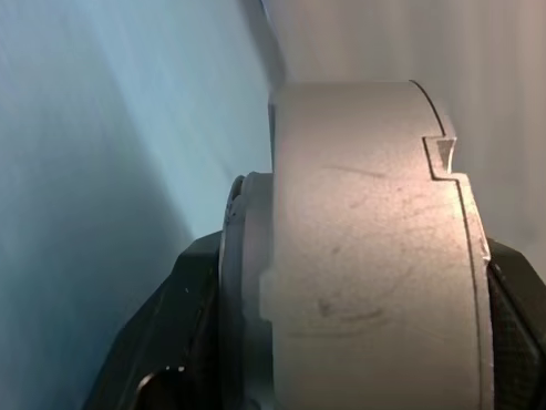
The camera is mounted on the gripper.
What distance separates the lid at column 469, row 270 from the camera?
[A] 6.3cm
[B] 3.7cm
A
please estimate depth for the point at column 294, row 370
[A] 9.9cm
[B] 16.0cm
[C] 6.1cm
C
How much distance lies between the lid at column 469, row 270 and the point at column 186, row 344, point to point?
[A] 8.9cm
[B] 4.2cm
B
What distance is the point at column 186, row 344 from the camera at?
[A] 2.1cm
[B] 3.6cm
[C] 6.2cm
[D] 10.7cm
C
Farther one, the point at column 465, row 379 or the point at column 404, row 103?
[A] the point at column 404, row 103
[B] the point at column 465, row 379
A
Depth of the point at column 353, row 330 from the viewer?
[A] 3.8cm
[B] 6.1cm
B
3.1cm — is the point at column 464, row 339 closer than that to the camera?
[A] Yes
[B] No
B
